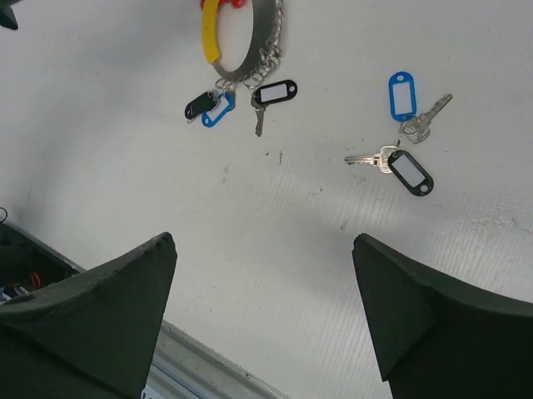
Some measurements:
<question>From the tips of the fingers, how far is it to the silver key seen at [378, 160] (inches)?</question>
<answer>About 7.8 inches.</answer>
<question>Should the end effector go left or right so it's aligned with the blue tag seen at [402, 96]?</question>
<answer>Right.</answer>
<question>What is the distance between the camera and the black-tagged key seen at [410, 172] (inches)?</question>
<answer>About 11.6 inches.</answer>
<question>Checking alignment with the black-tagged key seen at [410, 172]: does the arm go left or right?</question>
<answer>Right.</answer>
<question>What is the projected distance from the fingertips to the blue tag seen at [402, 96] along the approach direction (inches)?</question>
<answer>About 7.3 inches.</answer>
